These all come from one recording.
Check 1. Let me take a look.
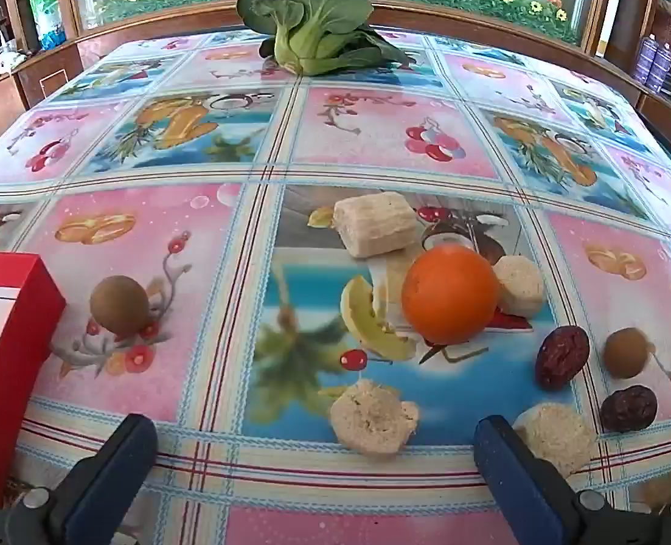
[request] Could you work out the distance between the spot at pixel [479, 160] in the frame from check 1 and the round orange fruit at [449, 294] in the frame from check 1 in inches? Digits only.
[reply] 5.7
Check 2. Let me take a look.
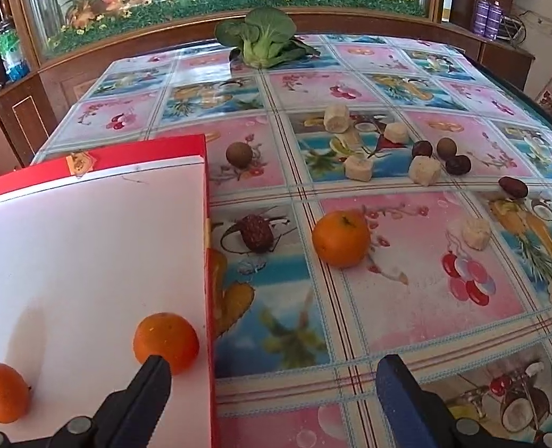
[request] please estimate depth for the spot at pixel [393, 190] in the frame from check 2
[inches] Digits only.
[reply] 10.2
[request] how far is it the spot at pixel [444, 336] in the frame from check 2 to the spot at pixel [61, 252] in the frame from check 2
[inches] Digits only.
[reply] 10.6
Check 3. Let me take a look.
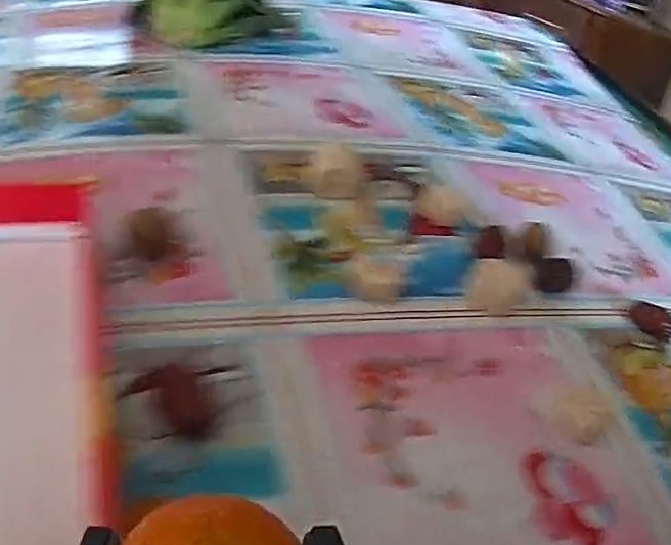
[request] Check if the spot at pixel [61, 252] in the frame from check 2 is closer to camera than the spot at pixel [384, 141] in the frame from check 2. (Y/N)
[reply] Y
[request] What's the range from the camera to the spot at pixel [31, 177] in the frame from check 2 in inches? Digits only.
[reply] 10.1
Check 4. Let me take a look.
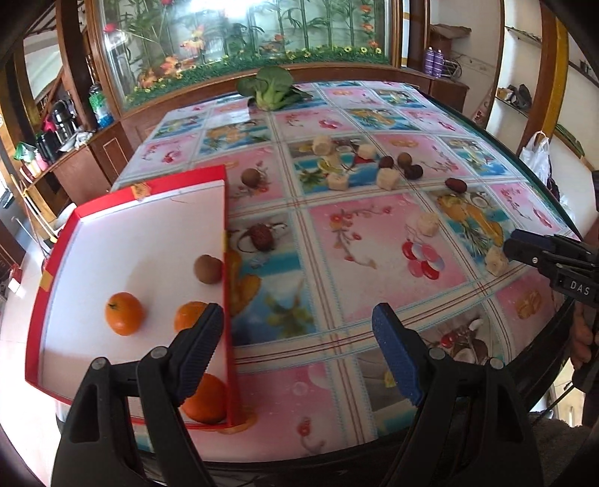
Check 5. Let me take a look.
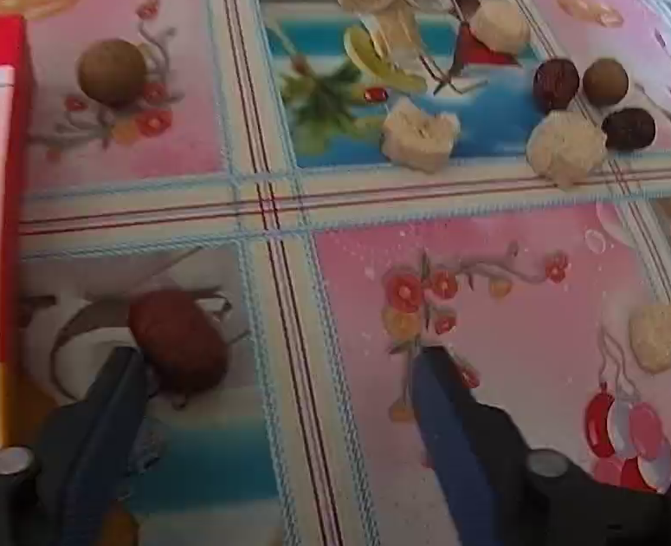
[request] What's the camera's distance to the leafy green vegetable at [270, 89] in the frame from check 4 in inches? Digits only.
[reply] 15.7
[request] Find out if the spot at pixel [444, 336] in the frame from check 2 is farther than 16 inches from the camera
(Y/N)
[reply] N
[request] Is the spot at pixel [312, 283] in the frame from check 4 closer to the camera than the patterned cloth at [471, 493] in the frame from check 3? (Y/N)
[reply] Y
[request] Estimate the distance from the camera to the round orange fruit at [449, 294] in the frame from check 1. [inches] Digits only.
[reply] 4.6
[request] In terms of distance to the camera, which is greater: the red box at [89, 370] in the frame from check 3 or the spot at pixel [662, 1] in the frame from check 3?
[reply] spot at pixel [662, 1] in the frame from check 3
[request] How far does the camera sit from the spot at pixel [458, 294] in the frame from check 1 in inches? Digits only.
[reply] 4.6
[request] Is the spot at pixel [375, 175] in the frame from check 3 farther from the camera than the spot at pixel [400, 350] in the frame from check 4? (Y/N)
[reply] Y
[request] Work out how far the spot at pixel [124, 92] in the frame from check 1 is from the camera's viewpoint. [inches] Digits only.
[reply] 11.8
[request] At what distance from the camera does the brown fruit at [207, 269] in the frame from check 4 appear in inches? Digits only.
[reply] 6.7
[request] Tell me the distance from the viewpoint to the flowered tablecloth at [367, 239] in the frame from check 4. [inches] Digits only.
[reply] 8.1
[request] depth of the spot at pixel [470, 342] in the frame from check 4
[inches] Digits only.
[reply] 5.2
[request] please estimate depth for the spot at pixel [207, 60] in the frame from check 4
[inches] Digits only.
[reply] 35.8
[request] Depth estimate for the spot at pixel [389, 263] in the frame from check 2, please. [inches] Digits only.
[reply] 8.0
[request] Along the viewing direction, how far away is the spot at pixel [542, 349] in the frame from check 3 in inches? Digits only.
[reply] 11.2
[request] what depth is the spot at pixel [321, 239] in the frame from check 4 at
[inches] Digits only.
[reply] 8.2
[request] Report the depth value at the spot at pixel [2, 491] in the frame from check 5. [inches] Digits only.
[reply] 2.5
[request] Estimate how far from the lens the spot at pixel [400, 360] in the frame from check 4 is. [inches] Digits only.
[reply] 2.9
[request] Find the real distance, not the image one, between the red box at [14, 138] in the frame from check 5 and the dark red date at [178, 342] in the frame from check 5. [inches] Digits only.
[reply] 2.9
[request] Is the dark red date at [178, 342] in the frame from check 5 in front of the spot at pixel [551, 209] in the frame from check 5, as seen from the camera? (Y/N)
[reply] Y
